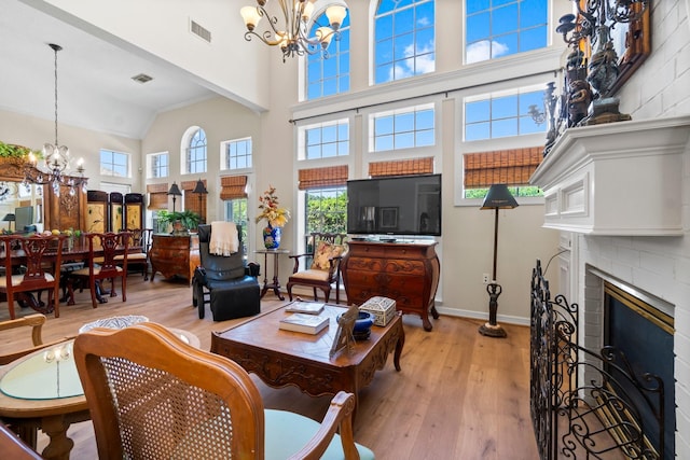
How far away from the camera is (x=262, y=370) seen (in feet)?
5.82

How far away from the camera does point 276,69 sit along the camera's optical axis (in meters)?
4.89

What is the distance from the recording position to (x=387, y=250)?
11.1 ft

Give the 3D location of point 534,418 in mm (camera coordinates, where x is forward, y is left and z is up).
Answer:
(1651, -1048, -1045)

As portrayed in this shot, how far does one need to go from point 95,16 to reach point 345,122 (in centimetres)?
291

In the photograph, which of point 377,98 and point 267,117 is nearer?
point 377,98

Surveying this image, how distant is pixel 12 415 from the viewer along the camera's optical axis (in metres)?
0.97

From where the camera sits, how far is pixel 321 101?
449cm

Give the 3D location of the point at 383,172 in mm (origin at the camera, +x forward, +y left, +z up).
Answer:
(4074, -523, 781)

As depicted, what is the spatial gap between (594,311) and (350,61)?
412 centimetres

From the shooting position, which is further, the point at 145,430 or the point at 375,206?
the point at 375,206

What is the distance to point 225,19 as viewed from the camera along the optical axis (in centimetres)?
418

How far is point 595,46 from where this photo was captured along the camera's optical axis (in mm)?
1465

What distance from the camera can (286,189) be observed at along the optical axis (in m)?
4.86

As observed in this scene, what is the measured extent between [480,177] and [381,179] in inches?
46.0

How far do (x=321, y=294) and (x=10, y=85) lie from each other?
6.09 metres

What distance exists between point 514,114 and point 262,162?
148 inches

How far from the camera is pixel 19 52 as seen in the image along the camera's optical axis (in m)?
4.36

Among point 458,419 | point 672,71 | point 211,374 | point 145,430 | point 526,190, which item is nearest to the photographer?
point 211,374

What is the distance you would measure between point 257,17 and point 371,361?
2.90m

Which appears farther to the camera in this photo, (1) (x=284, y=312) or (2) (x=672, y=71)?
(1) (x=284, y=312)

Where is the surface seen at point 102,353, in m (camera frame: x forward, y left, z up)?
(0.67, 0.54, -0.28)

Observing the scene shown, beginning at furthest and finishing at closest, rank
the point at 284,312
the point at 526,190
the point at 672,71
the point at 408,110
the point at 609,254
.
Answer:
the point at 408,110
the point at 526,190
the point at 284,312
the point at 609,254
the point at 672,71
